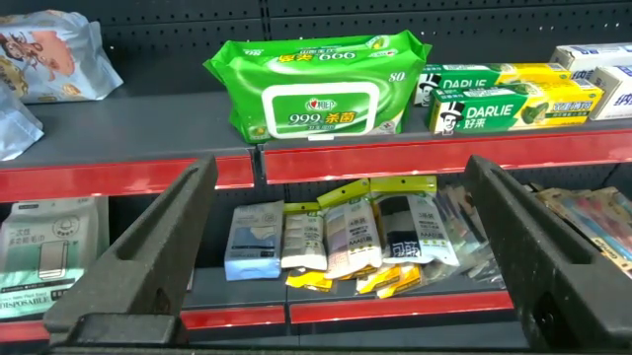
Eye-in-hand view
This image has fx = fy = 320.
From the lens, the green pack at (316,84) is about 31 centimeters away.
From the lens, pixel (39,107) is about 47 centimeters away.
From the lens, pixel (328,60) is about 31 centimeters away.
From the lens, pixel (235,298) is about 69 centimeters away.
From the lens, pixel (264,178) is about 39 centimeters away.
From the lens, pixel (255,108) is about 34 centimeters away.
The vector from pixel (39,107) to the green pack at (316,84) has a length of 43 centimeters.
In this image, the depth of pixel (138,187) is roughly 40 centimeters.
